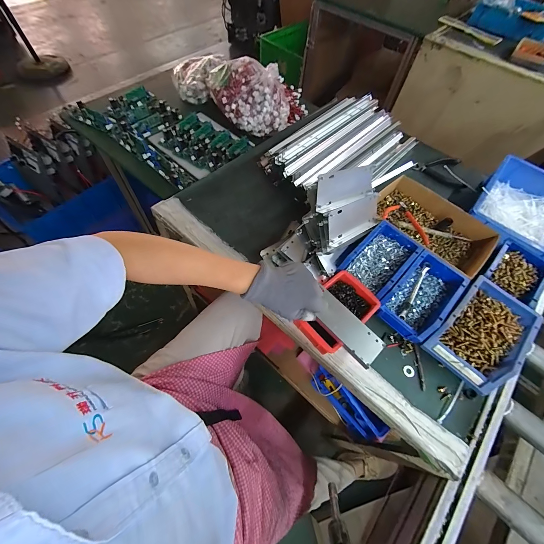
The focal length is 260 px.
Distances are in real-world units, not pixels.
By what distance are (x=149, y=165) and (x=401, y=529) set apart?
1.018 m

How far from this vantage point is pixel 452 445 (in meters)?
0.425

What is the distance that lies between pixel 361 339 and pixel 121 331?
1.157 m

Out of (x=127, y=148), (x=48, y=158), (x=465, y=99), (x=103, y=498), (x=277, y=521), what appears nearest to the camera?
(x=103, y=498)

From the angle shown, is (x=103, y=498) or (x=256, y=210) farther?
(x=256, y=210)

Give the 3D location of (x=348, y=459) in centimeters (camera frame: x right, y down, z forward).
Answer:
(28.9, 71.0, 97.8)

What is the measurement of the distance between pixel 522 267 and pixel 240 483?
0.713 metres

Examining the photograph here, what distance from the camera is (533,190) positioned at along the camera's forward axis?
71.4 centimetres

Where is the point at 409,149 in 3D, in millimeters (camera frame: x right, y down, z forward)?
(430, -386, 811)

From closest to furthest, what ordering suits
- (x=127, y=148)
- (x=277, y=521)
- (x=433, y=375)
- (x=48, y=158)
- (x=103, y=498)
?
(x=103, y=498) → (x=433, y=375) → (x=277, y=521) → (x=127, y=148) → (x=48, y=158)

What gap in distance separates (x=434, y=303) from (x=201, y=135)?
800mm

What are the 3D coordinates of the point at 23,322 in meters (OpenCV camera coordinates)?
(-0.213, 0.043, 0.221)

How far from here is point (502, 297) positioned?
19.44 inches

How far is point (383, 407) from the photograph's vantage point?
0.442 m

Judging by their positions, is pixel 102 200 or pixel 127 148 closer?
pixel 127 148

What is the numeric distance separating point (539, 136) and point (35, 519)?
6.258 ft

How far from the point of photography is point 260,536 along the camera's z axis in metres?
0.489

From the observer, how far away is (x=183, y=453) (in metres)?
0.304

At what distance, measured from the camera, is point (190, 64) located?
912mm

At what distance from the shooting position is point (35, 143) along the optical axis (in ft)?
3.704

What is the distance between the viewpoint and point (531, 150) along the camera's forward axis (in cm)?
125.7

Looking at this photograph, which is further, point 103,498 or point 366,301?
point 366,301

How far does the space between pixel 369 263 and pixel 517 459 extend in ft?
2.174
